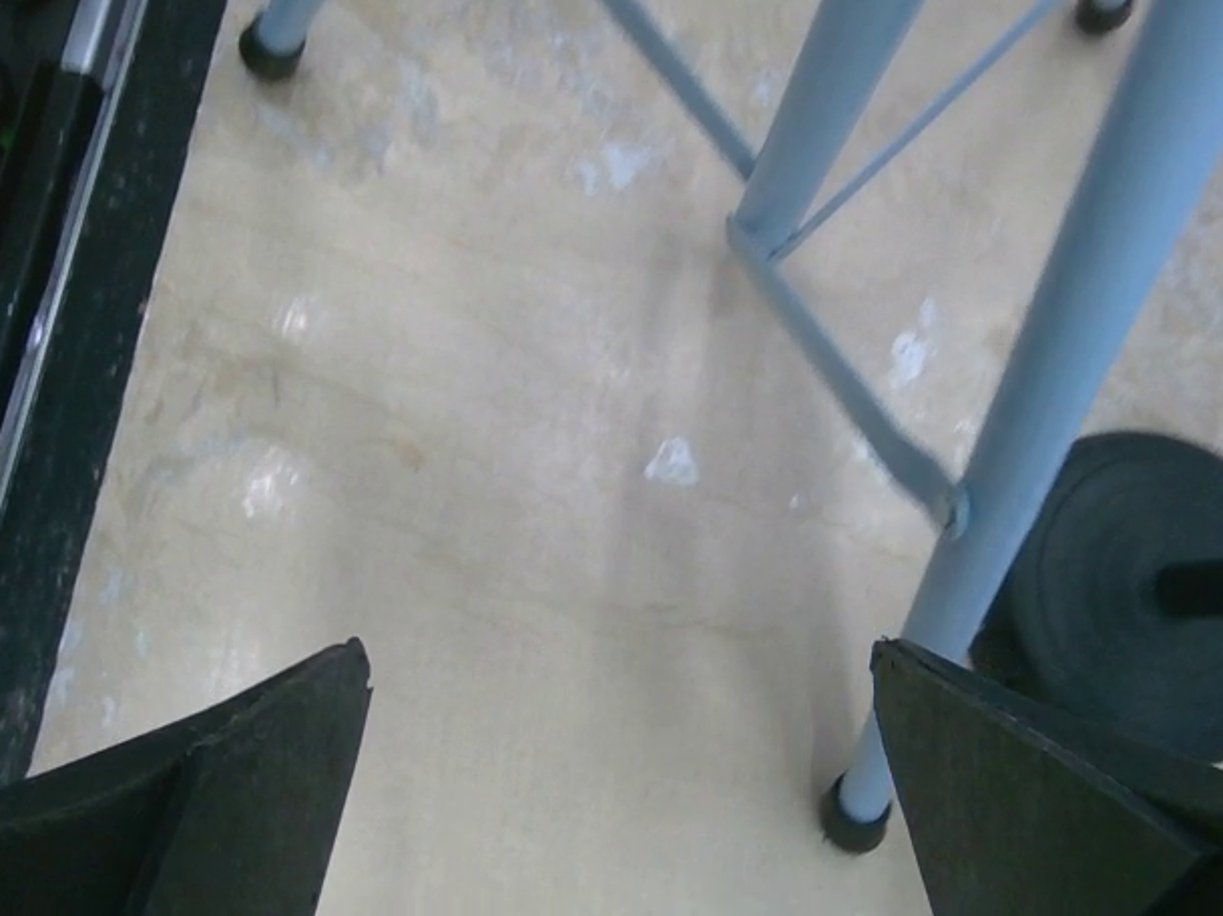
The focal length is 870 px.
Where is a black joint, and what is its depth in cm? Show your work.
Pixel: (856, 836)
Edges: (821, 803), (882, 837)
Span in pixels = √((882 - 821)² + (837 - 803)²) = 70 px
True span ≈ 1.9 cm
Distance from the camera = focal length × true span / span in pixels = 870 × 1.9 / 70 = 23.6 cm
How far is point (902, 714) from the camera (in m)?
0.129
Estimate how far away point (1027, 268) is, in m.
0.313
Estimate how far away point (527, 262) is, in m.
0.300
